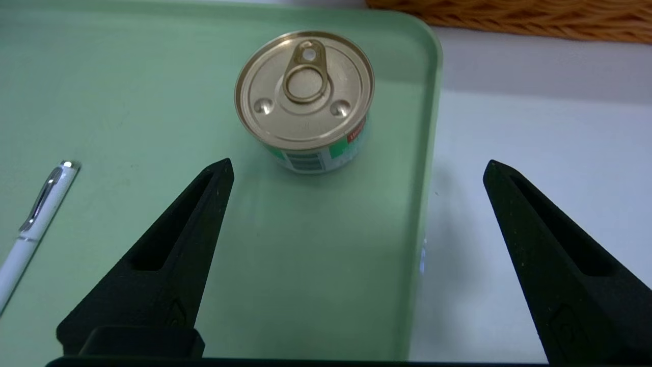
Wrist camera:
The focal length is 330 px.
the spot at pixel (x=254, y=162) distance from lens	198 millimetres
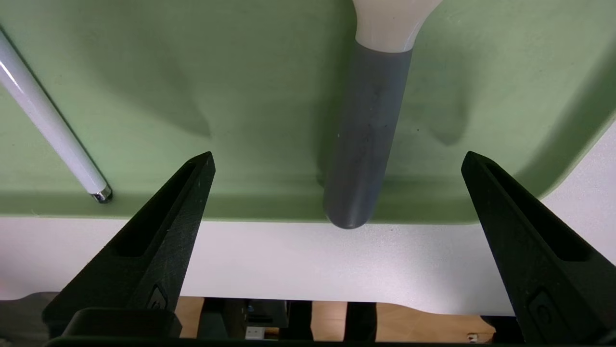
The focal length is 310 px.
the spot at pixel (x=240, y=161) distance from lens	149 millimetres
